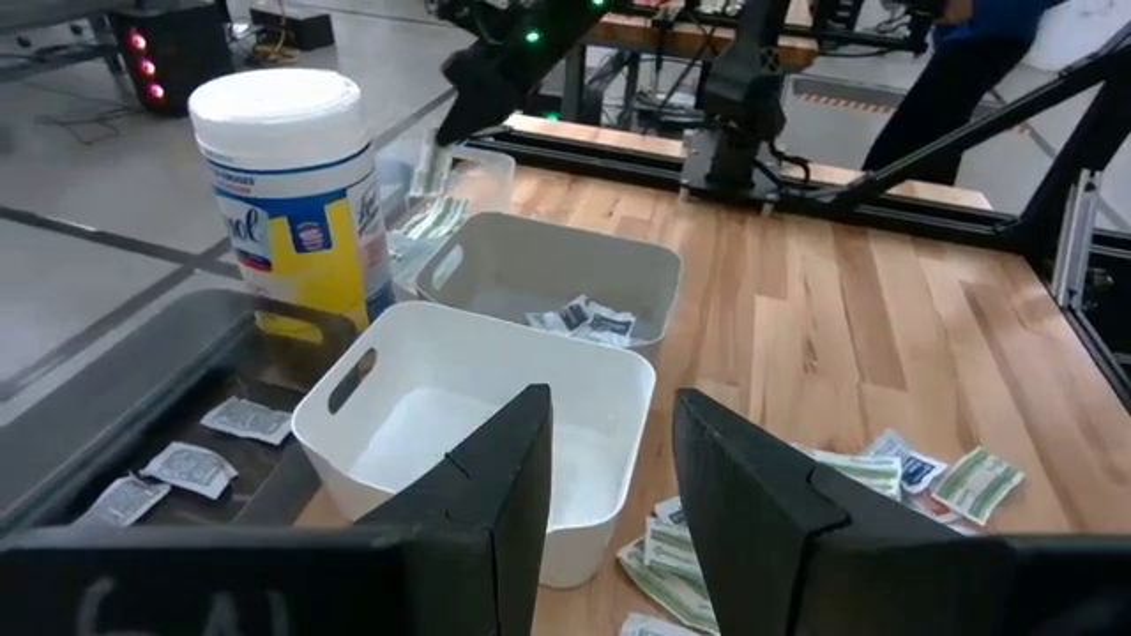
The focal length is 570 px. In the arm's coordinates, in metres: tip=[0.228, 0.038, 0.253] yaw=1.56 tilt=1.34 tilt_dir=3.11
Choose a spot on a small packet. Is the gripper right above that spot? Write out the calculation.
Small packet: at (186, 465)
Spot straight below the gripper: below the image
Offset right in the image ≈ -0.246 m
Offset up in the image ≈ 0.176 m
Image right, in the arm's axes = (cos(yaw), sin(yaw)) = (cos(1.56), sin(1.56)) = (0.011, 1.000)
Image up, in the arm's axes = (-sin(yaw), cos(yaw)) = (-1.000, 0.011)
Move = offset right × image right + offset up × image up = -0.246 × (0.011, 1.000) + 0.176 × (-1.000, 0.011) = (-0.179, -0.244) m
New position = tip + move = (0.228, 0.038) + (-0.179, -0.244) = (0.049, -0.206) m
Distance to move = √((-0.179)² + (-0.244)²) = 0.303 m
Lined up (within 0.02 m)? 0.303 ≥ 0.02, so no
